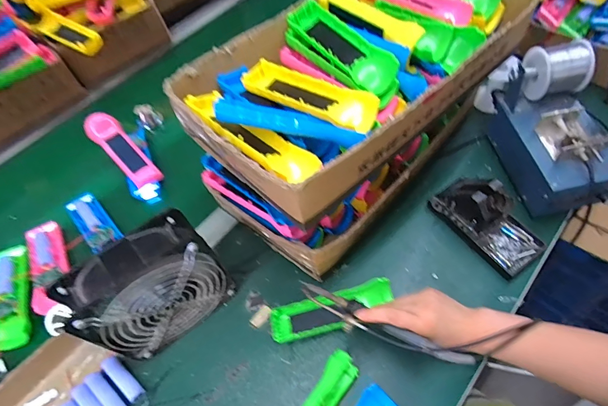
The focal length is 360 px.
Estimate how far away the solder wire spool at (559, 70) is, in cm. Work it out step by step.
Edges: (521, 65), (595, 65)
Actual size ~ 10.5 cm
Size in the image = 595 - 521 = 74 px
Depth = focal length * actual size / size in the image = 360 * 10.5 / 74 = 51.1 cm
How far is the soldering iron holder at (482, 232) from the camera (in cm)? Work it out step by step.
Edges: (452, 183), (534, 259)
Actual size ~ 15.5 cm
Size in the image = sqrt((534 - 452)**2 + (259 - 183)**2) = 112 px
Depth = focal length * actual size / size in the image = 360 * 15.5 / 112 = 49.8 cm
